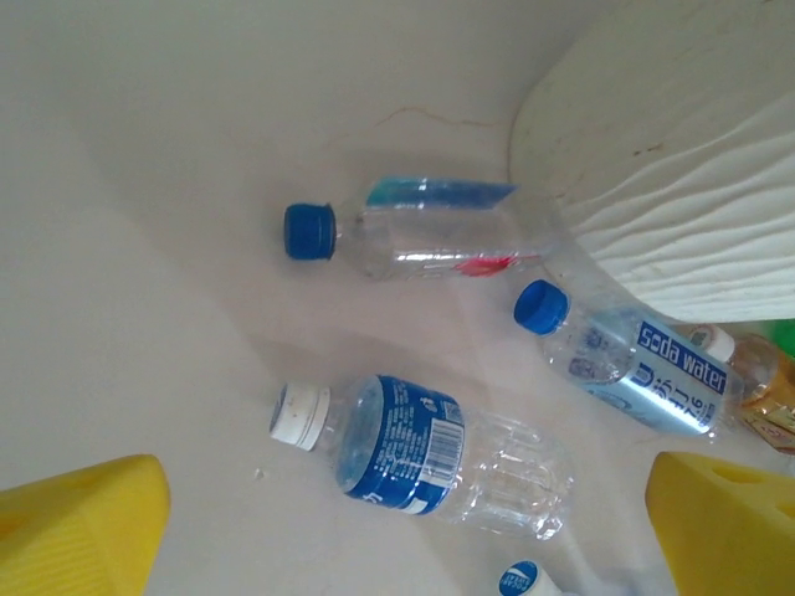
Q: Tell me the distance from the viewpoint to the white-capped bottle at x=422, y=448. Reply in plain English.
A: 0.228 m or so.
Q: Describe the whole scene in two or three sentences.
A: Several plastic drink bottles lie on a pale surface, some with blue caps and some with white ones. A large off-white object with a wavy, ridged texture is at the upper right. Two yellow gripper fingers reach in from the lower left and lower right edges.
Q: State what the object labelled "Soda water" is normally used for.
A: It is normally used for holding a drink and keeping it sealed until someone drinks it.
Q: Which way, and how far, should the hand shift sideways to be centered on the white-capped bottle at x=422, y=448? Reply in plain English.
A: About 0.009 m right, I think.
